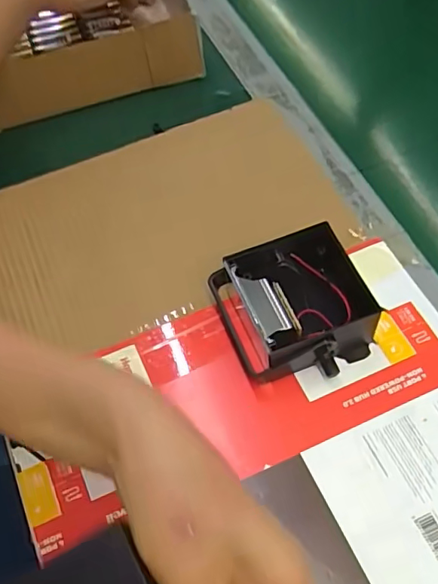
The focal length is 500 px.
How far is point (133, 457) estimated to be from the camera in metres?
0.204

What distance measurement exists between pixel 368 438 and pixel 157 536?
0.591 ft

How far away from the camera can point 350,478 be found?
0.980 ft

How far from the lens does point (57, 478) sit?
32.2 centimetres

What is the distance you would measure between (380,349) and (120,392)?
20.8 cm

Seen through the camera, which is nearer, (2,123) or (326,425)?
(326,425)

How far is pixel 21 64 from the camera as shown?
0.507 meters

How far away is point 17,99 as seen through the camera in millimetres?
522

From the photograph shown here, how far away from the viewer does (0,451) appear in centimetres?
51.1

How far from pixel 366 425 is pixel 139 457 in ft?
0.584

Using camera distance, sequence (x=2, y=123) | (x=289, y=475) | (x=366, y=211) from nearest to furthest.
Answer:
(x=289, y=475) → (x=366, y=211) → (x=2, y=123)

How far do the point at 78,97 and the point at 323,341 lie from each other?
1.169ft

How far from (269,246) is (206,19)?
368 mm

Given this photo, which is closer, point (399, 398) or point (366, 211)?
point (399, 398)

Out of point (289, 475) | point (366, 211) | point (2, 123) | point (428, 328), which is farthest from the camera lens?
point (2, 123)

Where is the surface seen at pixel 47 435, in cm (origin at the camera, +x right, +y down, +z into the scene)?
(-8.0, 7.0, 23.5)

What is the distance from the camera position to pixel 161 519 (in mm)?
187

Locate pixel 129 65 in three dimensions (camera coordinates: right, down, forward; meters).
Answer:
(-0.078, -0.191, 0.534)

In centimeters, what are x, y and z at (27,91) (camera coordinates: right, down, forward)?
(-16.6, -16.2, 52.1)

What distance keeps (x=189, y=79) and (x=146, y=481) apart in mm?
454

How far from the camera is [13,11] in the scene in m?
0.492

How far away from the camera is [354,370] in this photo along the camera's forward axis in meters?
0.346
